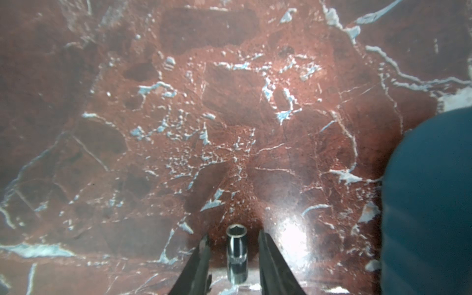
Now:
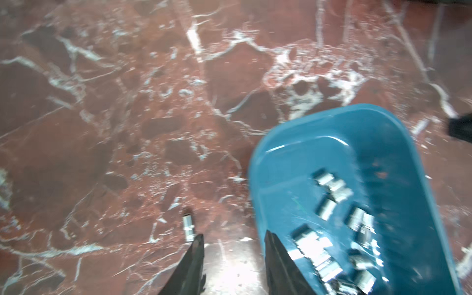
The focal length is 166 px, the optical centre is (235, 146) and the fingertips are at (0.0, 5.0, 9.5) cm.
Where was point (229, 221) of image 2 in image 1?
[314, 253]
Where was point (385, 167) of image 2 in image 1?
out of view
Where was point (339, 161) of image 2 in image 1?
out of view
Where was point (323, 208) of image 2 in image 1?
out of view
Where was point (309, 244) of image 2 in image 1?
out of view
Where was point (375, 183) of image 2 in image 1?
out of view
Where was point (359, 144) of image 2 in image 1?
out of view
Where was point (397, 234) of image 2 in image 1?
out of view
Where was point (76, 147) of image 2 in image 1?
[21, 46]
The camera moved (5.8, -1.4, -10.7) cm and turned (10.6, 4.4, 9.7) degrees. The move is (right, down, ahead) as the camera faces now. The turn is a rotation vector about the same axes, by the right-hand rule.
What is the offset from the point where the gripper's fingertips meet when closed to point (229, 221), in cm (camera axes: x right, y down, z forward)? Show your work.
Same point in image 1: (314, 253)
Lens distortion: small
Without the rotation = (314, 253) rotated by (-10.6, -4.4, -9.7) degrees = (330, 281)
Shift in x = 330 − 229 = 101 px
Pixels from centre = 330 − 235 = 95 px
Depth = (focal length × move right − pixels from centre × move ahead) ÷ shift = (166 × 5.8 − 95 × (-10.7)) ÷ 101 = (962.8 − (-1016.5)) ÷ 101 = 1979.3 ÷ 101 = 19.6 cm
Right of the camera ≈ -0.7 cm
Down from the camera ≈ 8.2 cm
Offset = (right, down, depth) − fingertips = (-0.7, 8.2, 19.6) − (0.0, 5.0, 9.5) = (-0.7, 3.2, 10.1) cm
Between the fingers? no
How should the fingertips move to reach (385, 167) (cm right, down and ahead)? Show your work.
Same point in image 1: out of view, so can't triangulate
Estimated depth ≈ 18.4 cm
Right of the camera ≈ 16.6 cm
Down from the camera ≈ 2.1 cm
Offset = (right, down, depth) − fingertips = (16.6, 2.1, 18.4) − (0.0, 5.0, 9.5) = (16.6, -2.9, 8.9) cm
Between the fingers? no
